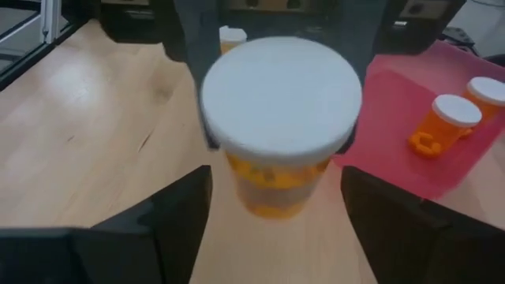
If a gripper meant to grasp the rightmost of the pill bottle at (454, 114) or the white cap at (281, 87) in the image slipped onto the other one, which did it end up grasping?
the white cap
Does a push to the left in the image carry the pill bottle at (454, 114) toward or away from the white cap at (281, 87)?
toward
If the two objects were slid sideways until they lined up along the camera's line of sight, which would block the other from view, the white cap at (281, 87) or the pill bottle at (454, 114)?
the white cap
